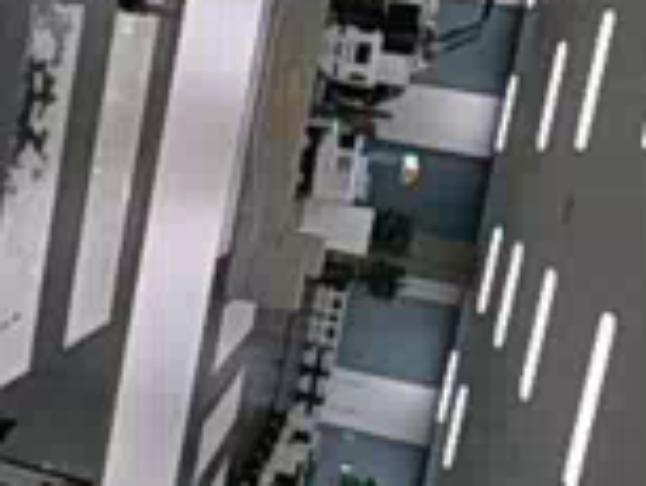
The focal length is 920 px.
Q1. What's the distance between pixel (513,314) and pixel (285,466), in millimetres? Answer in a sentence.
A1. The distance of pixel (513,314) from pixel (285,466) is about 3264 mm.

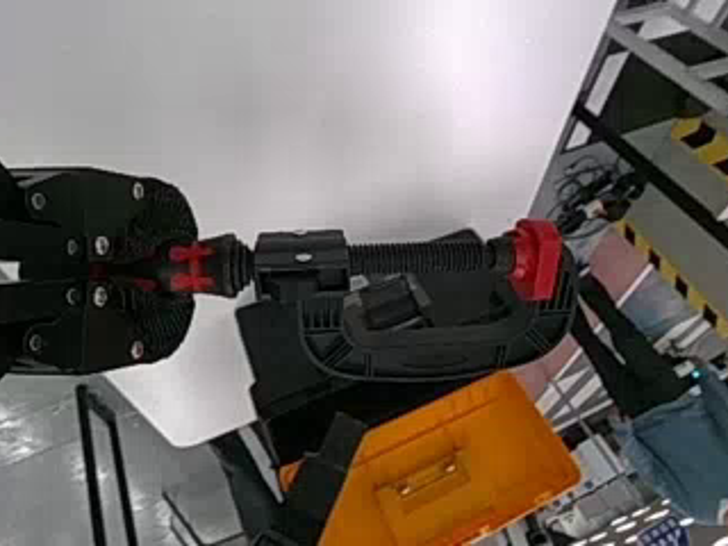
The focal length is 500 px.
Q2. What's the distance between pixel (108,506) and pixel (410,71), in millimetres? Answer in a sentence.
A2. The distance of pixel (108,506) from pixel (410,71) is about 2951 mm.

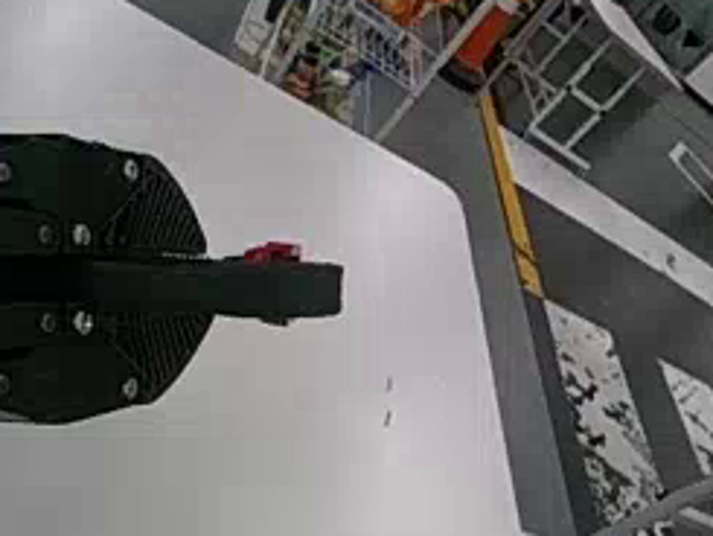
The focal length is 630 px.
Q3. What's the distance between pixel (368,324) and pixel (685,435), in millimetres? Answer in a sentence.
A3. The distance of pixel (368,324) from pixel (685,435) is about 2312 mm.

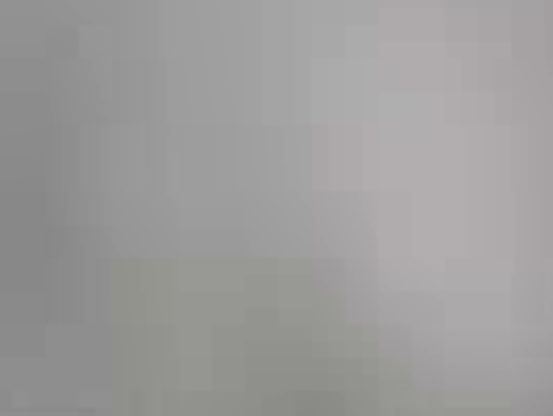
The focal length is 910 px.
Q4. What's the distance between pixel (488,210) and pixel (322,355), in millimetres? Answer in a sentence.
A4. The distance of pixel (488,210) from pixel (322,355) is about 124 mm.

